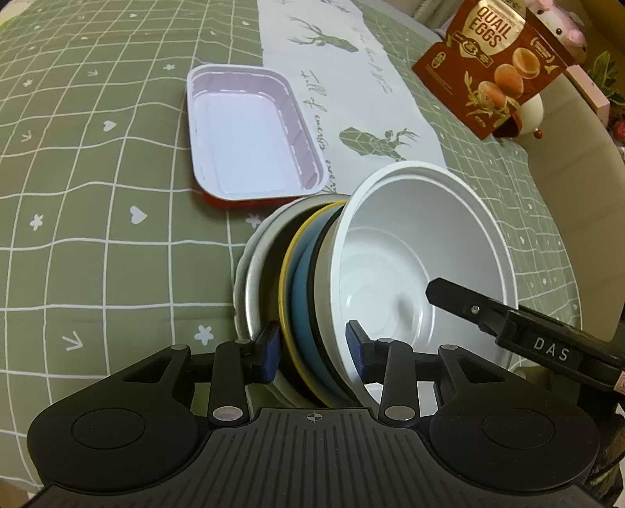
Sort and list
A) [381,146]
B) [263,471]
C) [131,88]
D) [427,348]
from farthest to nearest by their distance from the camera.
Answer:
[381,146] > [131,88] > [427,348] > [263,471]

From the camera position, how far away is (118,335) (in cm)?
16.3

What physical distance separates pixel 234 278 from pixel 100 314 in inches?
4.26

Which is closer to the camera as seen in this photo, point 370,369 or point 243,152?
point 370,369

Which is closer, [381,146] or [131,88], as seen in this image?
[131,88]

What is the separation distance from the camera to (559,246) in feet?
2.036

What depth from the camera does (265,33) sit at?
373 mm

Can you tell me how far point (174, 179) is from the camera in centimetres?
22.5

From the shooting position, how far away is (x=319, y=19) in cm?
48.1

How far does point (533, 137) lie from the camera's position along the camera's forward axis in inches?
27.16

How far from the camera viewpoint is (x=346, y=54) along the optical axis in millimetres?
452

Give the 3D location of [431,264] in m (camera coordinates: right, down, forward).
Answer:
(0.081, 0.004, 0.192)

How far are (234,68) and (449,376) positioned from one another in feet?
1.088

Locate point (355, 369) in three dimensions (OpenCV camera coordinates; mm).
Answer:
(15, 41, 103)

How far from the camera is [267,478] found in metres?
0.042

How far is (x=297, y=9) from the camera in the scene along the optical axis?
0.464 meters

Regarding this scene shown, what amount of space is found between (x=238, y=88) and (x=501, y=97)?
598 millimetres

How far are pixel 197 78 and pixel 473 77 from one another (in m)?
0.592

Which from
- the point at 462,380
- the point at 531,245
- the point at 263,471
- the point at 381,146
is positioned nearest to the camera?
the point at 263,471

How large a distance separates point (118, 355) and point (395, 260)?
0.200 m

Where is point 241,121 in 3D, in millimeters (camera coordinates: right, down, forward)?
(-77, -144, 281)

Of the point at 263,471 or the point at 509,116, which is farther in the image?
the point at 509,116

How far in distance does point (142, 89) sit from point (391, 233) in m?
0.292
